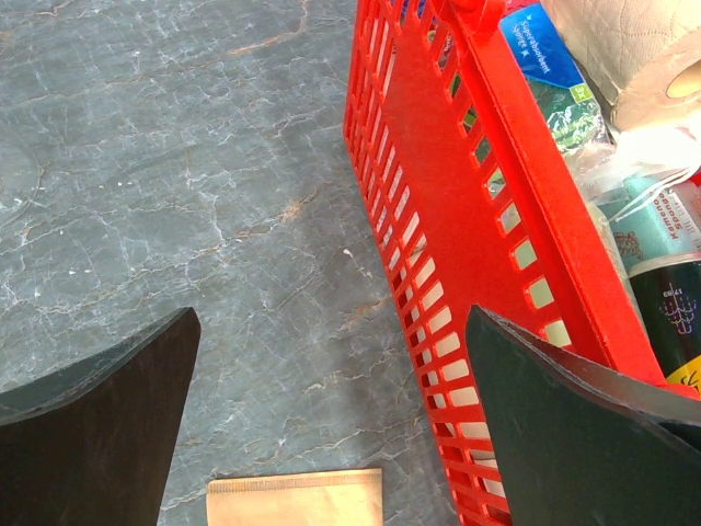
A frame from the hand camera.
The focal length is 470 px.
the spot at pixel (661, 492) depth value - 6.3 centimeters.
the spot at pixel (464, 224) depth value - 21.6 centimeters.
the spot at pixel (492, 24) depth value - 15.9 centimeters.
